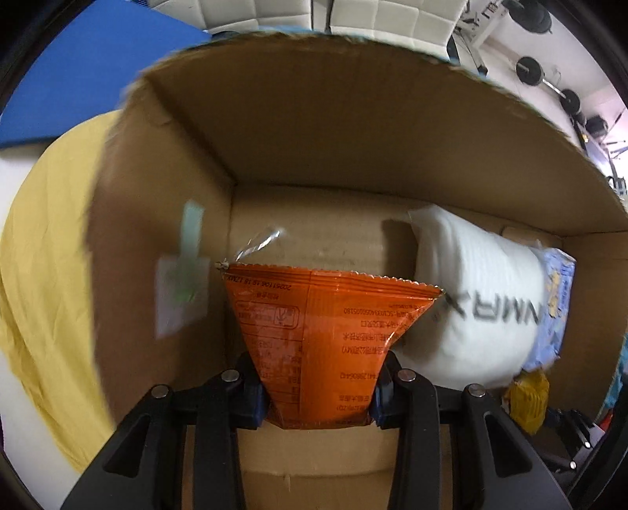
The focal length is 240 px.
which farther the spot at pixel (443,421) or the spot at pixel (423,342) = The spot at pixel (423,342).
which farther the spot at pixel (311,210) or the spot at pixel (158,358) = The spot at pixel (311,210).
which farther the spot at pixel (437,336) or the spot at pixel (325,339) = The spot at pixel (437,336).
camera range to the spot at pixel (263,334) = 72 millimetres.
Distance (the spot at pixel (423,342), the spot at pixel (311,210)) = 100 millimetres.
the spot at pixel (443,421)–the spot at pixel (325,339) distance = 53 millimetres.
